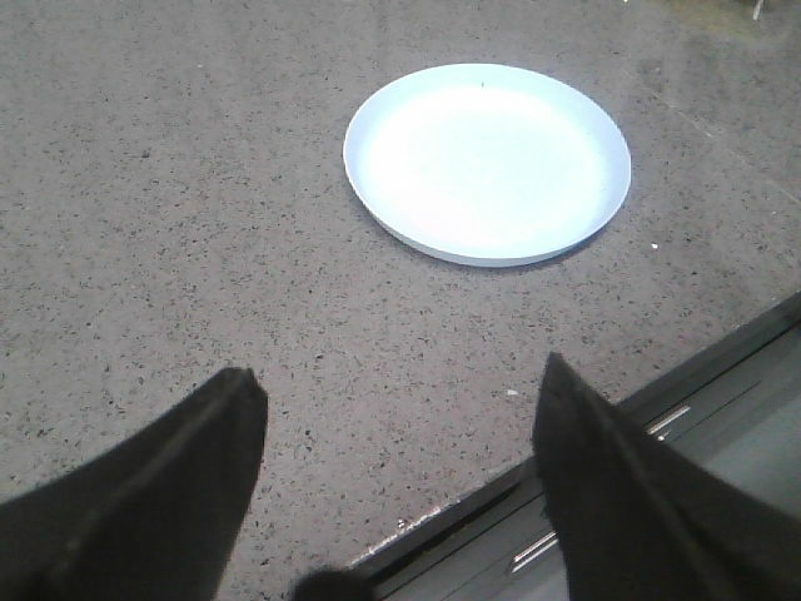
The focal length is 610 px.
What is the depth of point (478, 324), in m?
0.331
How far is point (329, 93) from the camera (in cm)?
45.2
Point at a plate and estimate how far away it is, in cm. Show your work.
Position in the image: (488, 165)
Edges: (346, 165), (630, 165)
Size in pixels = 630 - 346 = 284 px
Actual size: about 17.8 cm
Distance = focal length * actual size / size in pixels = 610 * 17.8 / 284 = 38.2 cm
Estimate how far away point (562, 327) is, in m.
0.330
